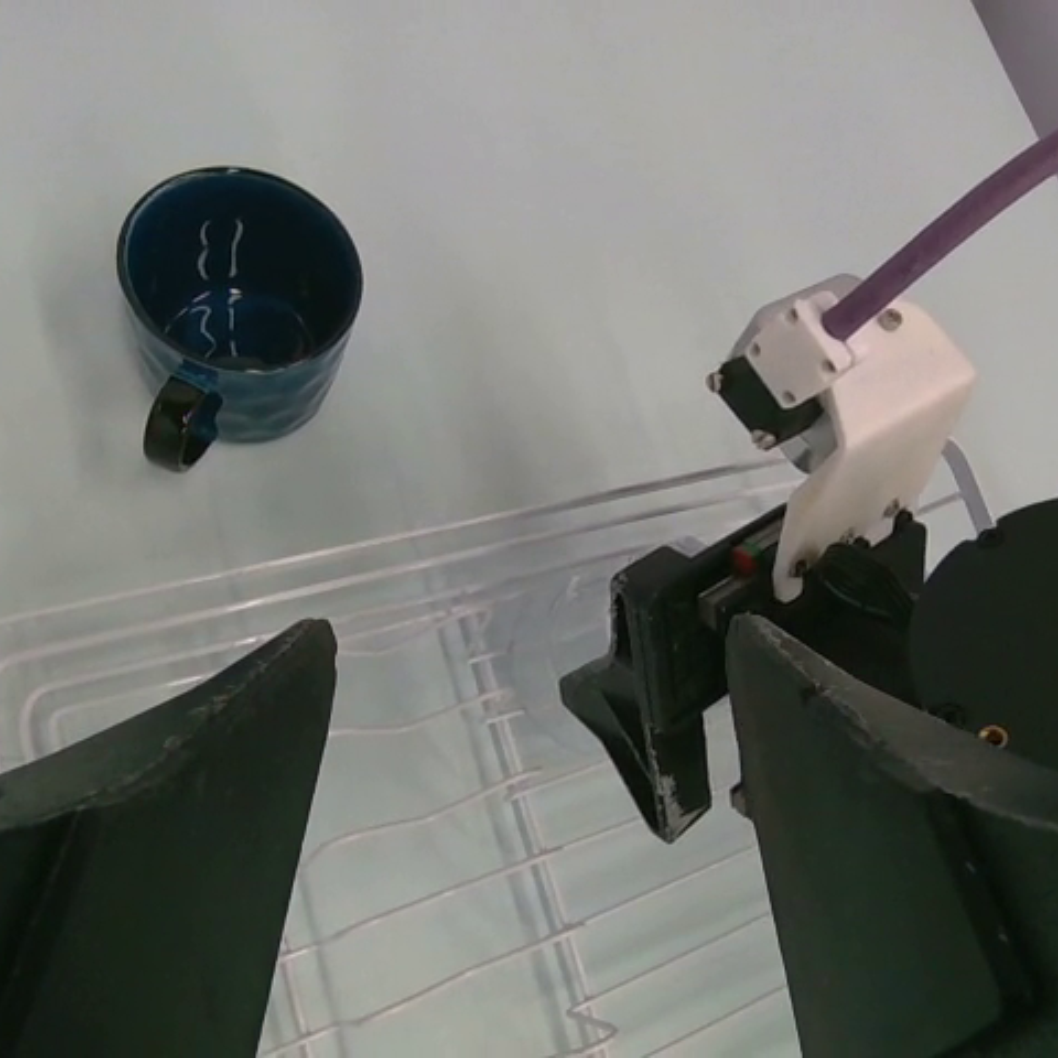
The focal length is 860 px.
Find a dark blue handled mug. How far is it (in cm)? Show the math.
Location: (239, 270)
Endpoints: (225, 168), (264, 440)
Size in pixels = sqrt((264 - 225)^2 + (440 - 168)^2) = 275 px
True size ≈ 11.1 cm
Distance from the camera = focal length * true size / size in pixels = 860 * 11.1 / 275 = 34.7 cm
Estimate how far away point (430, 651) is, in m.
0.393
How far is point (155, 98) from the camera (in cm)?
42.6
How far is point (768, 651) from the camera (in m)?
0.125
